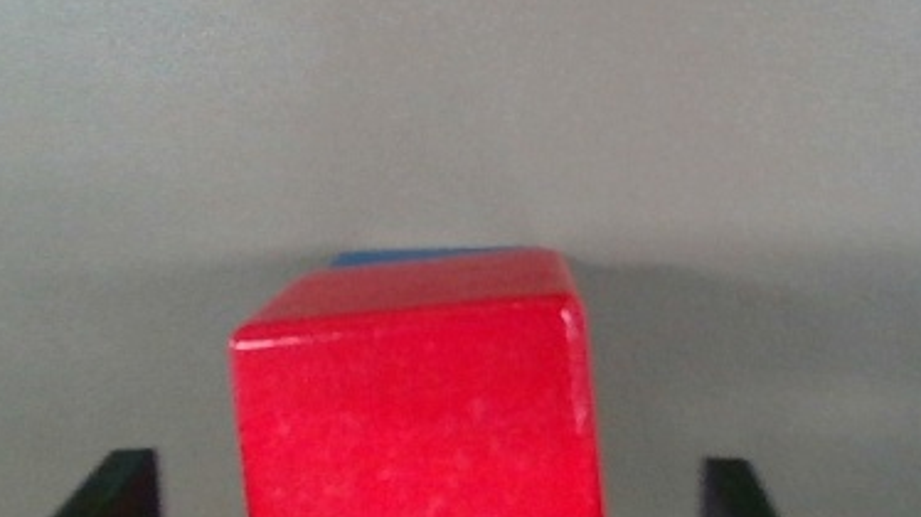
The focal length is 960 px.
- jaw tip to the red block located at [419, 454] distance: 3.3 cm
